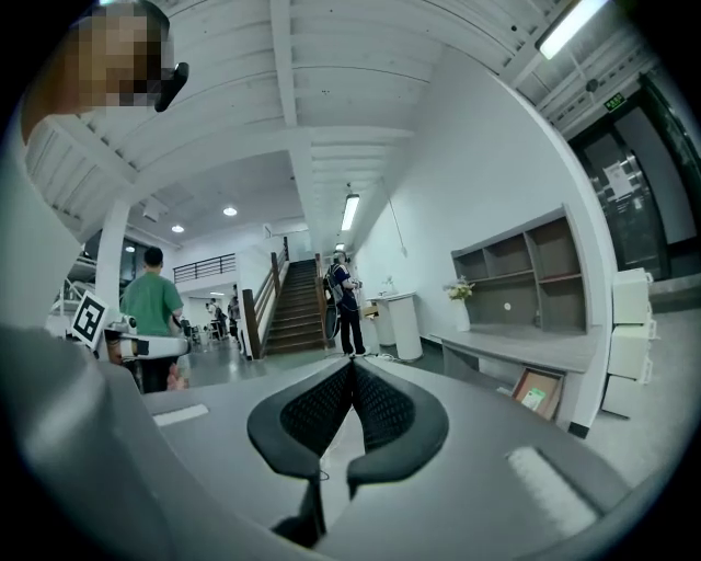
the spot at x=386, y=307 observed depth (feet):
7.3
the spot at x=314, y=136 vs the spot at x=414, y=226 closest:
spot at x=314, y=136
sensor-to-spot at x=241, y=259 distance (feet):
9.1
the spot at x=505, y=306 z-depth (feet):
2.8
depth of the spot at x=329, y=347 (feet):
8.7
